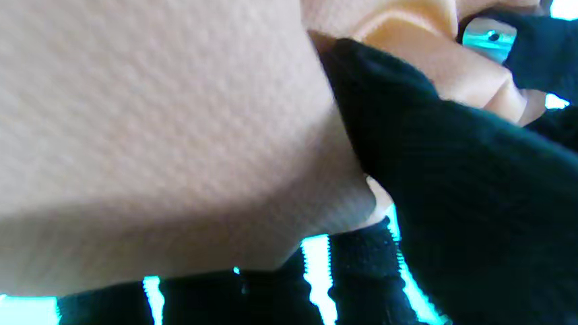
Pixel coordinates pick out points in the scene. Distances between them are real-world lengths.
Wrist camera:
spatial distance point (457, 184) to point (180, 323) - 68mm.
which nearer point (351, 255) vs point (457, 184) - Point (457, 184).
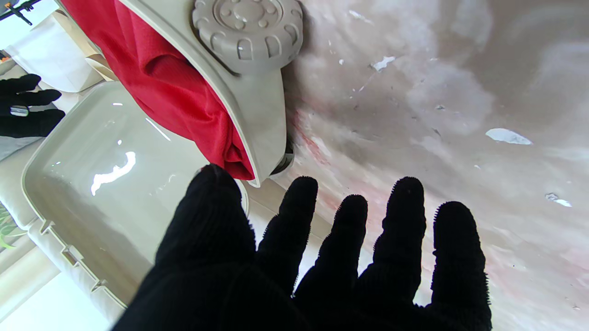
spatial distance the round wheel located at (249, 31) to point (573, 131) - 148mm.
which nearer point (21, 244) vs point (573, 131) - Point (573, 131).
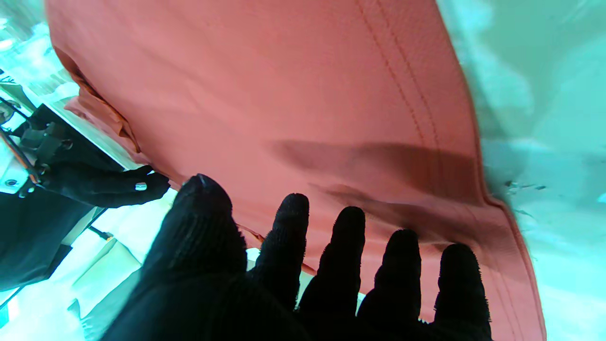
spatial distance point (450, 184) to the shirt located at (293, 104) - 80mm.
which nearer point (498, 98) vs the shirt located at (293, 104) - Point (498, 98).
